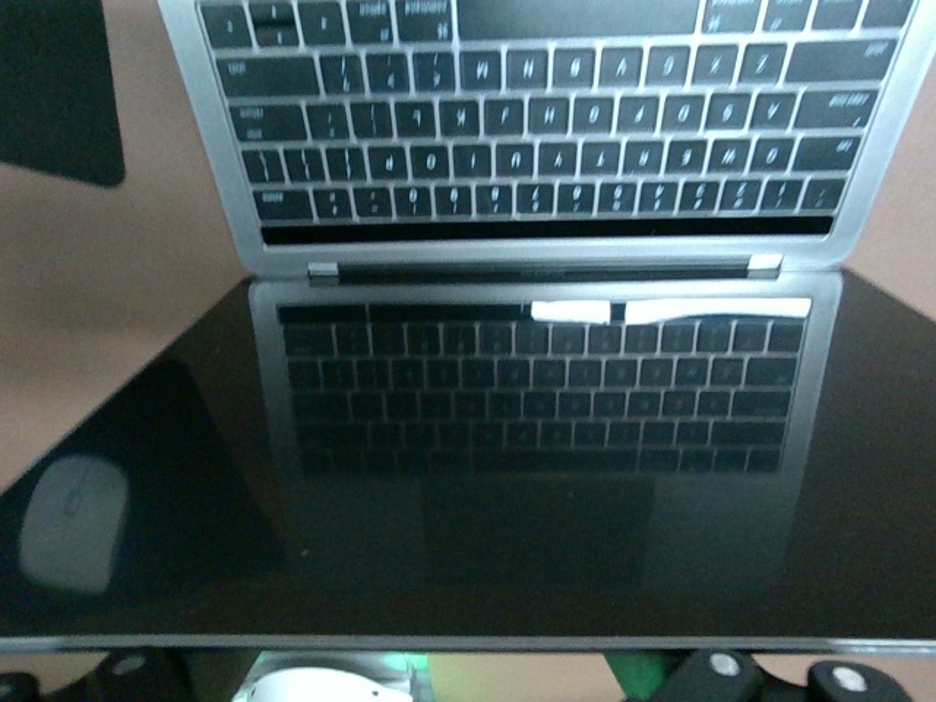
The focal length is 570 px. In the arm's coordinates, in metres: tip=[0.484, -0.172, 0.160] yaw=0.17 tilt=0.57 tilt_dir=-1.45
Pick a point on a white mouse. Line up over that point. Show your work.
White mouse: pixel (76, 512)
Where the gripper would land: (459, 287)
Gap right in the image ≈ -0.091 m
Gap up in the image ≈ 0.031 m (measured parallel to the ground, though from here the point appears below the landing spot)
Image right, in the arm's axes = (cos(yaw), sin(yaw)) = (cos(0.17), sin(0.17)) = (0.986, 0.169)
Image up, in the arm's axes = (-sin(yaw), cos(yaw)) = (-0.169, 0.986)
Move = gap right · image right + gap up · image up = -0.091 · (0.986, 0.169) + 0.031 · (-0.169, 0.986) = (-0.095, 0.015) m
New position = tip + move = (0.484, -0.172) + (-0.095, 0.015) = (0.389, -0.157) m
Distance to move = √((-0.095)² + 0.015²) = 0.096 m
Already lined up (within 0.02 m)? 0.096 ≥ 0.02, so no
